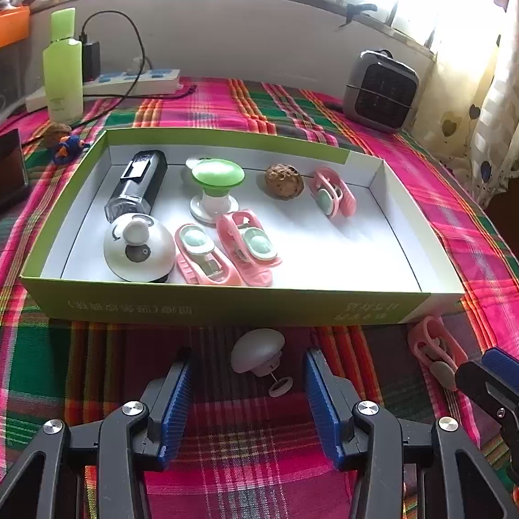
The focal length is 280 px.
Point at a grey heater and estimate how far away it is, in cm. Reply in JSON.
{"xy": [381, 90], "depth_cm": 32.5}
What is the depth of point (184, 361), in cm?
10.7
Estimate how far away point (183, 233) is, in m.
0.140
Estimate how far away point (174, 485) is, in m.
0.092
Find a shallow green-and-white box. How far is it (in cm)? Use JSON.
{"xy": [231, 308], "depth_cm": 12.2}
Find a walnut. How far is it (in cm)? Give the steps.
Position in the image: (284, 181)
Edge pixels: (264, 182), (303, 182)
Span in pixels = 303 - 264 = 39 px
Real span ≈ 2.8 cm
Distance from the camera = focal length * real span / span in pixels = 280 * 2.8 / 39 = 20.1 cm
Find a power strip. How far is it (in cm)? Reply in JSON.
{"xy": [157, 83], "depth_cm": 31.1}
